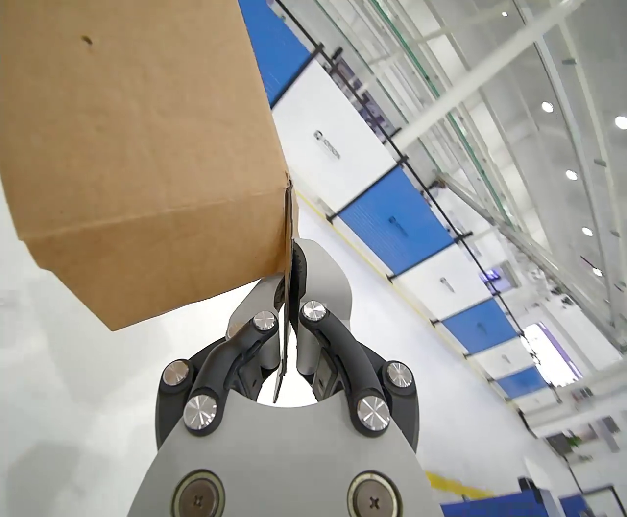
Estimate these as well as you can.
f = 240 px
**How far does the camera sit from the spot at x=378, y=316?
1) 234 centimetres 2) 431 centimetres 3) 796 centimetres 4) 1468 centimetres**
1)

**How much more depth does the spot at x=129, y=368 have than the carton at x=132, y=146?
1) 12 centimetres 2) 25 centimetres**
1)

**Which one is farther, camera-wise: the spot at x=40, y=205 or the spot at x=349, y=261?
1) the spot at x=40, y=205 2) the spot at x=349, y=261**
2)

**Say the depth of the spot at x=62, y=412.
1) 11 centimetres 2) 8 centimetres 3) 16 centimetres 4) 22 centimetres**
3)

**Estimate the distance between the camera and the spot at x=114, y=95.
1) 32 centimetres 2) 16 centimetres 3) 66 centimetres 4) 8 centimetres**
4)

